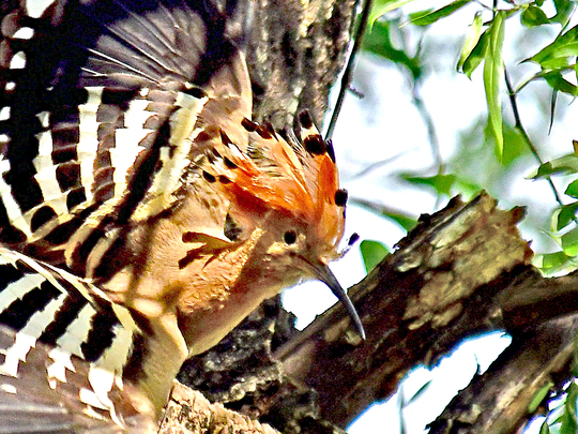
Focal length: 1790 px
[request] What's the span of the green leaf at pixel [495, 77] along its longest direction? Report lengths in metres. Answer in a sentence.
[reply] Measured end to end, the green leaf at pixel [495, 77] is approximately 0.073 meters.
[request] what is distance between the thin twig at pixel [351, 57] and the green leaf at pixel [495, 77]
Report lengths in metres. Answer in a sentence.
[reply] distance from the thin twig at pixel [351, 57] to the green leaf at pixel [495, 77] is roughly 0.138 meters
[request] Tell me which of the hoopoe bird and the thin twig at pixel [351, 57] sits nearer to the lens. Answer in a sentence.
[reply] Weighing the hoopoe bird against the thin twig at pixel [351, 57] for camera distance, the nearer is the hoopoe bird.
